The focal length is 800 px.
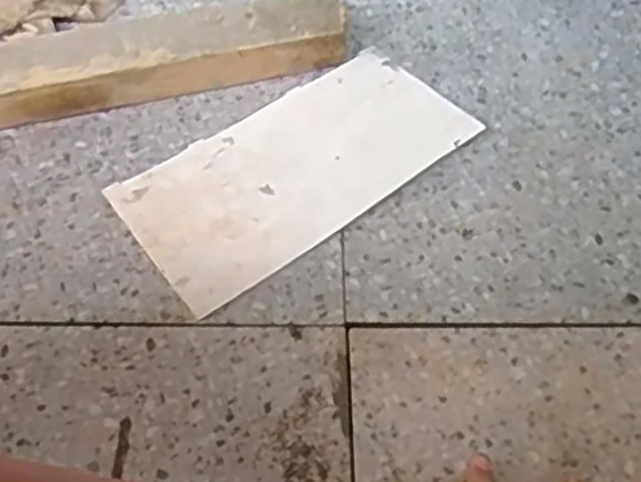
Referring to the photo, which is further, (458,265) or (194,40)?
(194,40)

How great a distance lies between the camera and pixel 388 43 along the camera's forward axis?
68.6 cm

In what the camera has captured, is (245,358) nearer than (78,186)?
Yes

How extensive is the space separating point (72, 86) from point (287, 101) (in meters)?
0.166

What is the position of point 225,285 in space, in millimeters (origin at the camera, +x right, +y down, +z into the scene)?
(-64, 30, 538)

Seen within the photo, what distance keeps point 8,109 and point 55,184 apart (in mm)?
73

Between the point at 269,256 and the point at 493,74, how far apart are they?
253mm

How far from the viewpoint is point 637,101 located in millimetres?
650

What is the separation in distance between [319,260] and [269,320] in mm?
57

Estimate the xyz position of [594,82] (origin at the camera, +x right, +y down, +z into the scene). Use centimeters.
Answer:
(22.1, -12.8, 66.5)

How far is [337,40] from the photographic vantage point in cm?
64.4

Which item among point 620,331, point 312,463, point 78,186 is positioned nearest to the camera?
point 312,463

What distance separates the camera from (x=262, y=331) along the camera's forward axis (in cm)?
52.2

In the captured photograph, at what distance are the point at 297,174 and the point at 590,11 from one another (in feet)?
1.039

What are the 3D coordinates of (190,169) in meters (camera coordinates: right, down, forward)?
(-0.097, -0.053, 0.592)

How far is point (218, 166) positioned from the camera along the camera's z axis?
0.597 metres

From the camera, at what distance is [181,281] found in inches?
21.11

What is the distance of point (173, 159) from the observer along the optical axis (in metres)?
0.598

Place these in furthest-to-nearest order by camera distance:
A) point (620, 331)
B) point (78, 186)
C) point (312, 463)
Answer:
point (78, 186) → point (620, 331) → point (312, 463)

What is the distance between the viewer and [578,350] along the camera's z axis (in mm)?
520

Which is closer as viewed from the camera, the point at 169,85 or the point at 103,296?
the point at 103,296

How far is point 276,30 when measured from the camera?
634 millimetres

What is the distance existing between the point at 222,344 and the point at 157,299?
57mm
